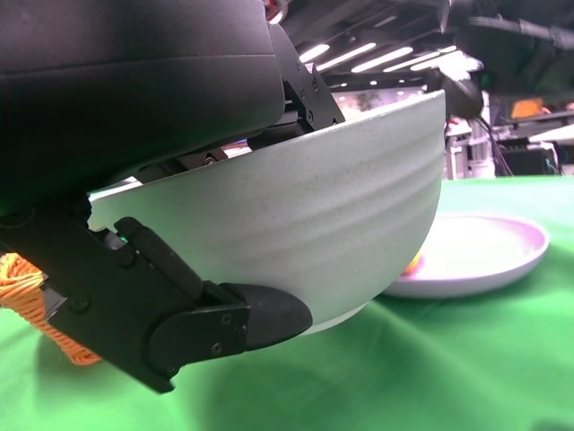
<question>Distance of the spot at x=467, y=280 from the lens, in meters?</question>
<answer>0.265 m</answer>
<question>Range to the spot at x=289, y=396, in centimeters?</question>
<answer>20.3 cm</answer>
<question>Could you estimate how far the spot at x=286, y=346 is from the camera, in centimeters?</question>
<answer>25.6 cm</answer>
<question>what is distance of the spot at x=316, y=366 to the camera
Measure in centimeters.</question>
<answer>22.7 cm</answer>
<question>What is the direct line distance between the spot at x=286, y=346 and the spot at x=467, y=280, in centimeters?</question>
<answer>14.5 cm</answer>
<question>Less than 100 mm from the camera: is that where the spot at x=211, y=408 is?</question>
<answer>no</answer>
